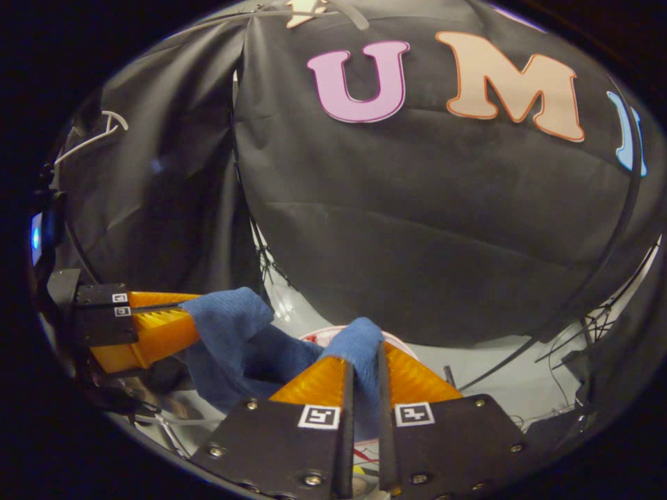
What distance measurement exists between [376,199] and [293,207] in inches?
10.72

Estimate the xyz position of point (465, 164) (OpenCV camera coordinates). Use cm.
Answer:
(27.2, -21.2, 37.6)

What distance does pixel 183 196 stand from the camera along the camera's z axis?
1.835ft

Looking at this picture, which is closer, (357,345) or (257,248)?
(357,345)

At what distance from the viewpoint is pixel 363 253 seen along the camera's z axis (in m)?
0.649

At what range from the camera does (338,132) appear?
0.495 m

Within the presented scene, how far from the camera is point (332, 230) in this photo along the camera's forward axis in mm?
657

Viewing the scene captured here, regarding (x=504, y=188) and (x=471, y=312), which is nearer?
(x=504, y=188)

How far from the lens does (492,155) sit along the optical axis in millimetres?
330

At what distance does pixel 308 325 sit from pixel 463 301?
0.707 m

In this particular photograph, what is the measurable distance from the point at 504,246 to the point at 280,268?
81.0 cm

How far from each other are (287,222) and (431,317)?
0.607m

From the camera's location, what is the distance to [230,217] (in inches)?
27.63

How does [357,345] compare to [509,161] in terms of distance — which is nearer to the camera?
[357,345]

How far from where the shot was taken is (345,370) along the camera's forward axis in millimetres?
103

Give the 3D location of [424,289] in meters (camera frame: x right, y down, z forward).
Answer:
(0.272, 0.134, 0.614)

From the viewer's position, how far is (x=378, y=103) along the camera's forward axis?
1.314ft

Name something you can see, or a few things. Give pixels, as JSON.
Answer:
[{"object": "blue garment", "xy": [244, 340]}, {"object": "white hanger", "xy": [91, 139]}]
